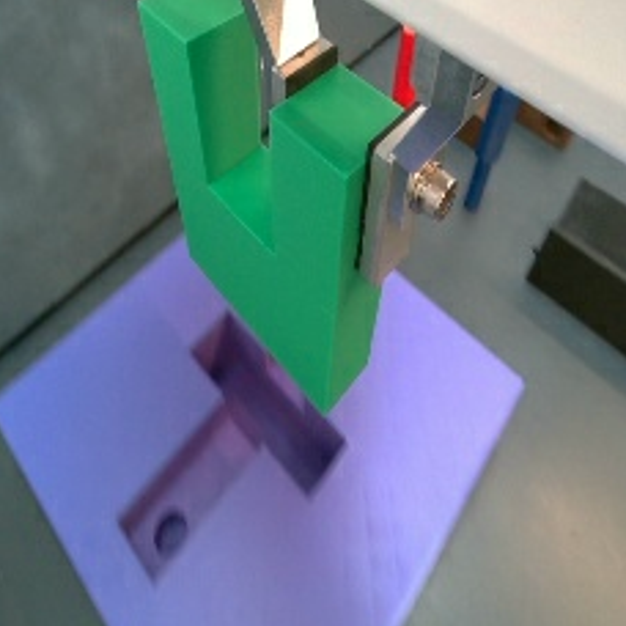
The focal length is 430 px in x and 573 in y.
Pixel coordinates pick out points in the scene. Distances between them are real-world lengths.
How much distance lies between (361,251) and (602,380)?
0.938 ft

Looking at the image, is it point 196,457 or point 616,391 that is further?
point 616,391

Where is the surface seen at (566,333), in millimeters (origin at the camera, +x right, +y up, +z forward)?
(209, -13, 351)

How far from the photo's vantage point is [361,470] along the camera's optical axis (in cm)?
24.0

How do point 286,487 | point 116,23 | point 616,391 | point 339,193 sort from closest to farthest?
point 339,193 → point 286,487 → point 616,391 → point 116,23

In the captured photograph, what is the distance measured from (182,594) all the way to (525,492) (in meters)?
0.224

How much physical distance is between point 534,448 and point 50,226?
387 millimetres

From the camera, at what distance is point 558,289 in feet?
1.171

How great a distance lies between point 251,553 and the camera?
0.718 feet

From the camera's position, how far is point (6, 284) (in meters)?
0.321

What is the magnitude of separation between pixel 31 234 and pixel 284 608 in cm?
28.3

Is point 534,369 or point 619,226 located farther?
point 619,226

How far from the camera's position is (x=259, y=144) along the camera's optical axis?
198 mm

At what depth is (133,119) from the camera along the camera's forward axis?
372mm

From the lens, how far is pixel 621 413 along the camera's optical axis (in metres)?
0.319

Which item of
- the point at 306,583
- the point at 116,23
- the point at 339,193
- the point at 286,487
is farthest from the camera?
the point at 116,23

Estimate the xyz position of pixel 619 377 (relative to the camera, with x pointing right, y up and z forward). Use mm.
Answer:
(239, -38, 333)

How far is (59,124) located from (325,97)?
0.972ft

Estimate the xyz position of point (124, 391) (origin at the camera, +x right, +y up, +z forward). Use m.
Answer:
(-0.113, -0.035, 0.257)

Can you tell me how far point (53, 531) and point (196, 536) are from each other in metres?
0.118

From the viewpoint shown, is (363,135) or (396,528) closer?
(363,135)

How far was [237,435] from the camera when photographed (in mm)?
269

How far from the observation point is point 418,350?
0.276 m
